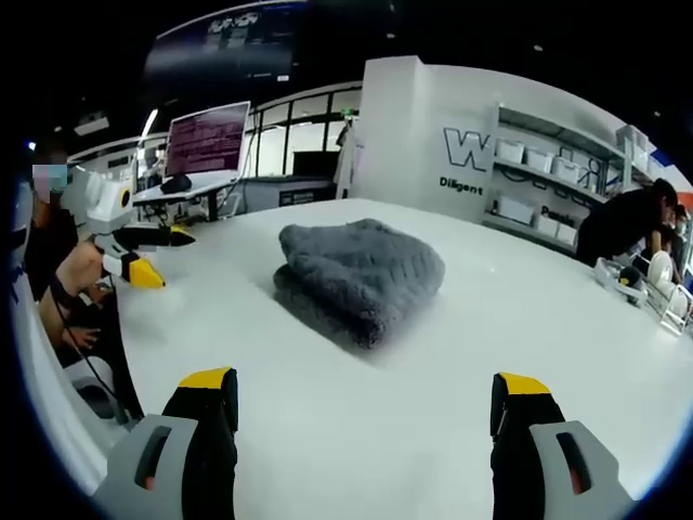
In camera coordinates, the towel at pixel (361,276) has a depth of 9.4 in.
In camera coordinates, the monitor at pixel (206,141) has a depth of 20.2 in.
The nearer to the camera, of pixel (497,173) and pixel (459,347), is pixel (459,347).
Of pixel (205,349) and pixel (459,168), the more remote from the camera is pixel (459,168).
